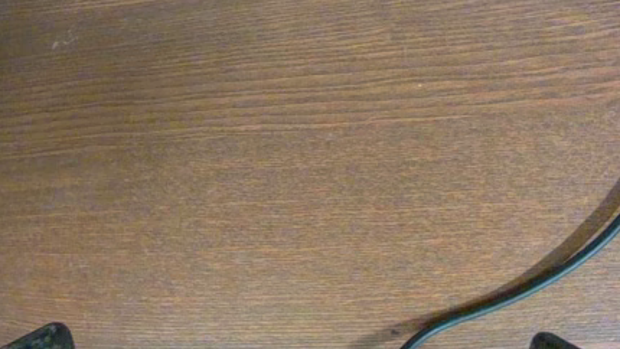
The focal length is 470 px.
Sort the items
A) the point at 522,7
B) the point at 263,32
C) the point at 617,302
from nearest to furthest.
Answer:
the point at 617,302
the point at 522,7
the point at 263,32

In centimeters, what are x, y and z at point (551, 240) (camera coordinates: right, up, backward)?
(13.3, -3.6, -25.6)

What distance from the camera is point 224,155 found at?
0.309 m

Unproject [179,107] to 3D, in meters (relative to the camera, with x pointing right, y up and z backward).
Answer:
(-0.089, 0.046, -0.322)

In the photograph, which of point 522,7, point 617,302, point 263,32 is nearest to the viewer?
point 617,302

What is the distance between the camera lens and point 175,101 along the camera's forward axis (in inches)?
12.73

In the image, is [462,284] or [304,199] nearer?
[462,284]

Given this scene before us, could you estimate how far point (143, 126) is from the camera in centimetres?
32.6

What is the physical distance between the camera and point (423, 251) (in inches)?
10.66

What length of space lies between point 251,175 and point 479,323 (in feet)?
0.531

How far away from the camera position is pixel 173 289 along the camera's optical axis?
0.302 m

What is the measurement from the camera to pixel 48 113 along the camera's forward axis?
34.7cm

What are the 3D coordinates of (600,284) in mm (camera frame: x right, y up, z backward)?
(156, -59, -247)

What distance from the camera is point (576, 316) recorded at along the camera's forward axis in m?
0.247

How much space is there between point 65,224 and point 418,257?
0.243 meters

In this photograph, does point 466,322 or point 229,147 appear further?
point 229,147

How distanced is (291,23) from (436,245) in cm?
17.0

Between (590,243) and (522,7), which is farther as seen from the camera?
(522,7)

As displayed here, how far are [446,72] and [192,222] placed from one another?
0.610 ft

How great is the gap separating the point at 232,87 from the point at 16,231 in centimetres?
19.1

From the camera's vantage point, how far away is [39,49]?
1.173 ft

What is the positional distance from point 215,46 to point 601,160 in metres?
0.248

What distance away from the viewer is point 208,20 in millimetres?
327
